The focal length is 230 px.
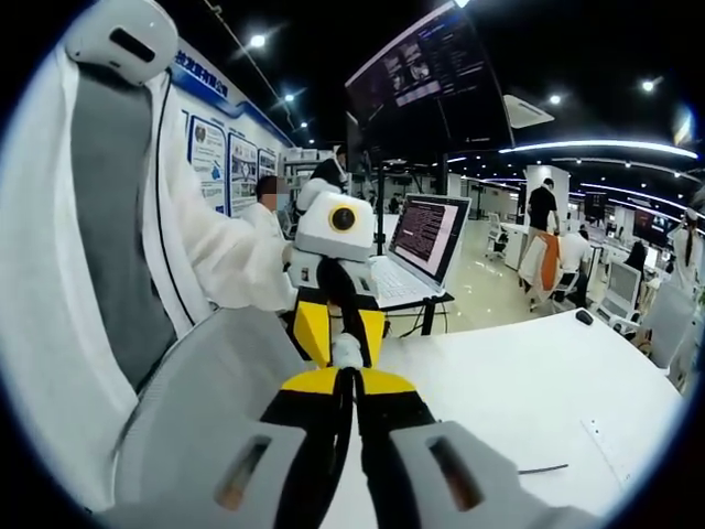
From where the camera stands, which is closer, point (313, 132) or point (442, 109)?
point (442, 109)

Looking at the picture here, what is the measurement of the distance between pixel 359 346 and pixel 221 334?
24.9cm

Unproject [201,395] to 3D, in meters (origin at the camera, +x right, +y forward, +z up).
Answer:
(-0.190, 0.210, -0.163)

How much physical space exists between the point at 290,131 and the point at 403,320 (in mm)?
3967

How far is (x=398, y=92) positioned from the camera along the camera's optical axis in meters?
0.49

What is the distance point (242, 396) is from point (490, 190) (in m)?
6.04

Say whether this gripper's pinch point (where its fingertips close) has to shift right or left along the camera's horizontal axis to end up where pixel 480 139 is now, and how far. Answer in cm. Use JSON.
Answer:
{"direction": "right", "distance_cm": 26.3}

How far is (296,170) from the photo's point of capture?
4.06m

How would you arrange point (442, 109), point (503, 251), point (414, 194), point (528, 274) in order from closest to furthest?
point (442, 109) → point (414, 194) → point (528, 274) → point (503, 251)

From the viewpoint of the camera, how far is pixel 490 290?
2748 millimetres

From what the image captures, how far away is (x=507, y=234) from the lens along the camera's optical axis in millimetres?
3545

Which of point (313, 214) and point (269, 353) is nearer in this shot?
point (313, 214)

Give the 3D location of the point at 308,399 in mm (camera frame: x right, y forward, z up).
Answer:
(-17, 77, -51)

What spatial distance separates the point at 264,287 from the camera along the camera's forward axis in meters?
0.30

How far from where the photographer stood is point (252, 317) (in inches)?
14.56

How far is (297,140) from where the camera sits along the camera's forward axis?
4.22m

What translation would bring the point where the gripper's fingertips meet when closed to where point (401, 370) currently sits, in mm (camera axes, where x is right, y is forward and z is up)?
(109, 367, -185)

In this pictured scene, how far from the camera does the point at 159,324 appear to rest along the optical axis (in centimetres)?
19.5

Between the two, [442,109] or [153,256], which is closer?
[153,256]

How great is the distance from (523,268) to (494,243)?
193.4cm

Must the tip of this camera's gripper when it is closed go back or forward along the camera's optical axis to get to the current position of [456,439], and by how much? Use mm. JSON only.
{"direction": "back", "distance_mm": 79}

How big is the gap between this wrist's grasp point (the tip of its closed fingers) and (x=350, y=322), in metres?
0.06

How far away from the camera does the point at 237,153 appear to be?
89.62 inches

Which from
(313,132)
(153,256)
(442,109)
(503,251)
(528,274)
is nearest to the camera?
(153,256)

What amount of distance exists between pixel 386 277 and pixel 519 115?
11.214 ft

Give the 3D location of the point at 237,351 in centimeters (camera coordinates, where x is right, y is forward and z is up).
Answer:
(-17.7, 30.6, -13.2)

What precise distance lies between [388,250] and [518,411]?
2.207 feet
